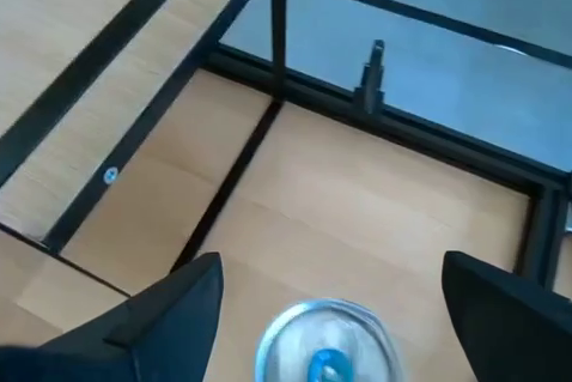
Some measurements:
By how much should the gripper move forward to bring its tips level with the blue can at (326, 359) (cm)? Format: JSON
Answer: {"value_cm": 1.5}
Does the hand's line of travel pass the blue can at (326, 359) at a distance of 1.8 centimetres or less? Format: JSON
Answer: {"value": false}
